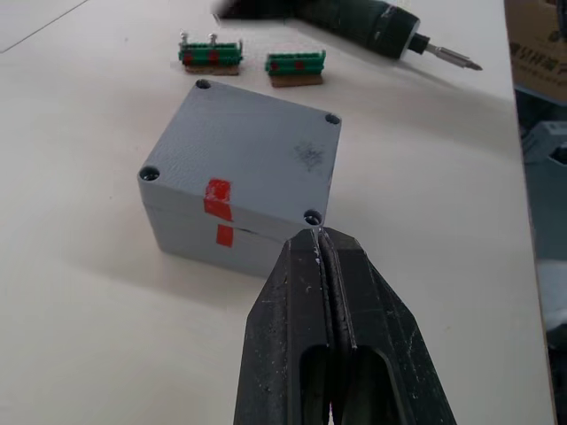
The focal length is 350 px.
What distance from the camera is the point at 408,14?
0.921ft

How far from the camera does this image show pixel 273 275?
76mm

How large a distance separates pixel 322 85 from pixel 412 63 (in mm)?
98

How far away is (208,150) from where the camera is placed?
0.483 feet

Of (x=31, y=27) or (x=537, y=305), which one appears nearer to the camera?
(x=537, y=305)

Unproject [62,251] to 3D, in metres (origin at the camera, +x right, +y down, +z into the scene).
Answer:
(-0.107, 0.019, 0.166)

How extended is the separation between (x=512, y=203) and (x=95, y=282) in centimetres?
25.6

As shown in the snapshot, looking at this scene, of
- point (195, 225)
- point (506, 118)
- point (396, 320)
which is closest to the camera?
point (396, 320)

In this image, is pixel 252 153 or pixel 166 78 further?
pixel 166 78

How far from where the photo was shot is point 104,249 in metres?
0.170

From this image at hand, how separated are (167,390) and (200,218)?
2.81 inches

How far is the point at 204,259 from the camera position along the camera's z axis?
171 millimetres

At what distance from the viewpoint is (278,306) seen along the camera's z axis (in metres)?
0.067

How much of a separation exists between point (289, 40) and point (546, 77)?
1.238 m

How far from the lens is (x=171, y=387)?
0.141 metres

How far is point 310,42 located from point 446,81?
124 millimetres

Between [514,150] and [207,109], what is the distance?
23.7cm

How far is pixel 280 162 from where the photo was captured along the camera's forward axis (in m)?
0.150

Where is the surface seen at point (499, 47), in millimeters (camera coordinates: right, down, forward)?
(221, -169, 354)

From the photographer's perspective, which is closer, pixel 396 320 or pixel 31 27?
pixel 396 320

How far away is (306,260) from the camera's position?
0.073 meters

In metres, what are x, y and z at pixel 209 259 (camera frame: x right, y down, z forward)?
(-0.036, 0.023, 0.169)

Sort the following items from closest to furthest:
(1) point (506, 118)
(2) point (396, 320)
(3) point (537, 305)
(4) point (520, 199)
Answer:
(2) point (396, 320) → (3) point (537, 305) → (4) point (520, 199) → (1) point (506, 118)
